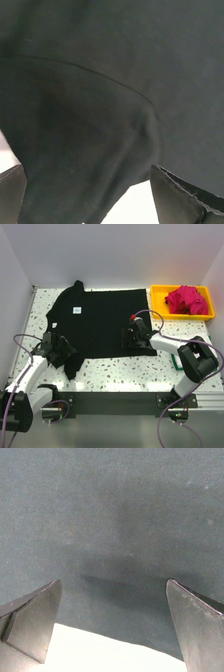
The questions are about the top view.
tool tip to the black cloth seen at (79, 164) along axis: 25 millimetres
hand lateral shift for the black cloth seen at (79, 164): Left 9 millimetres
